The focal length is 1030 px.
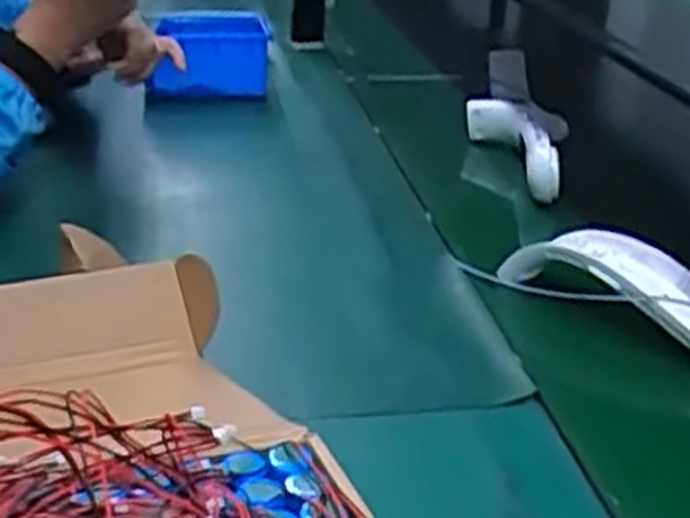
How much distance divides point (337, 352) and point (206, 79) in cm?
56.5

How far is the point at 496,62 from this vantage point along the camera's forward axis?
3.973ft

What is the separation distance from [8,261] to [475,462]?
1.315ft

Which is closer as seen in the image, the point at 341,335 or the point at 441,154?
the point at 341,335

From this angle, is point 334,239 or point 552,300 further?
point 334,239

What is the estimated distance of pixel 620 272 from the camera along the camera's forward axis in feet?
2.346

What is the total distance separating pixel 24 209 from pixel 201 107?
382 mm

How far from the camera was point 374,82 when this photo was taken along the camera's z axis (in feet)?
4.056

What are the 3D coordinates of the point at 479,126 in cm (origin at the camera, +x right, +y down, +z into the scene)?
(13.6, -13.5, 105.6)

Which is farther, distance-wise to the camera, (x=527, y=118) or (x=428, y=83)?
(x=428, y=83)

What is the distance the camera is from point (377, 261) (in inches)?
31.01

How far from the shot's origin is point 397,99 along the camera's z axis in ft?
3.752

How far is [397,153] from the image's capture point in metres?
1.076

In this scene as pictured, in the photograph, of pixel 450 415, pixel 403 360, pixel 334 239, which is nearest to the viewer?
pixel 450 415

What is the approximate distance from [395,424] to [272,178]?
40.2cm

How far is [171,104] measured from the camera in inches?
43.98

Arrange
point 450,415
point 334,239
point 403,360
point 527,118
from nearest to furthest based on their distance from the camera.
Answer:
point 450,415 → point 403,360 → point 334,239 → point 527,118

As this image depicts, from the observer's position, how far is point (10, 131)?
2.495 feet

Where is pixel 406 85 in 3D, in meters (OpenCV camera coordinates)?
(0.070, -0.195, 1.167)

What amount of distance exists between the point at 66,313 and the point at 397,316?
0.737 ft

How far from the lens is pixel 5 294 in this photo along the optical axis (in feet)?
1.992

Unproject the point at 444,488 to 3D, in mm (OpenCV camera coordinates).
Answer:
(51, 117, 527)

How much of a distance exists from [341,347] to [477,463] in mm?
161
